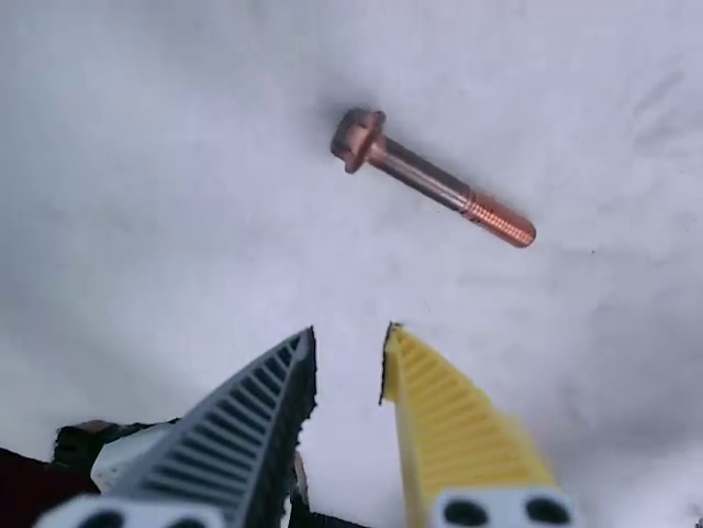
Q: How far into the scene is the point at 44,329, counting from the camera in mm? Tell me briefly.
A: 217 millimetres from the camera.
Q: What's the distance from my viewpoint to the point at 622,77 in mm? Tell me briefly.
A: 146 millimetres.
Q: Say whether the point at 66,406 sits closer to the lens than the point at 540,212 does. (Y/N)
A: N
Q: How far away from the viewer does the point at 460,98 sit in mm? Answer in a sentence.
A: I'd estimate 152 millimetres.
